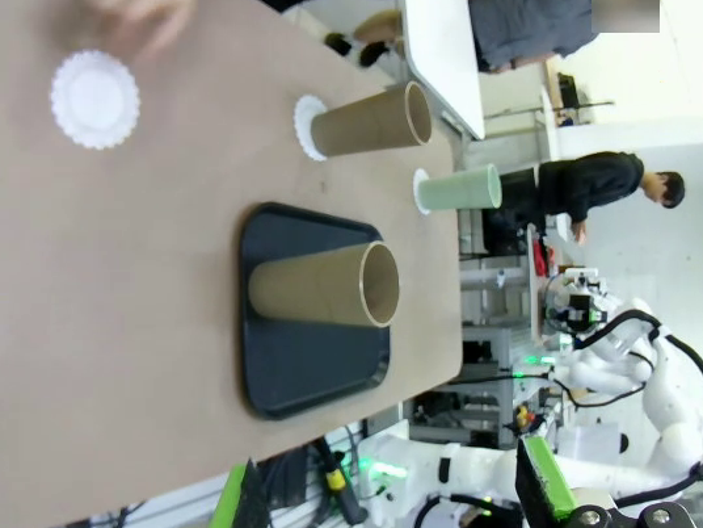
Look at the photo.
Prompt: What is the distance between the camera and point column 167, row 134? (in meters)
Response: Around 0.441m

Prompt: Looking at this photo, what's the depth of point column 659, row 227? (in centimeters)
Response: Around 403.2cm

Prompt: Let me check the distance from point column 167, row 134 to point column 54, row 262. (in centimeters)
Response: Around 17.3cm

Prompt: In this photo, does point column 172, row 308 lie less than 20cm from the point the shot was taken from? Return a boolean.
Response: False

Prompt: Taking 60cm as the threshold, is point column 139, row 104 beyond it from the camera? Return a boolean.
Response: False

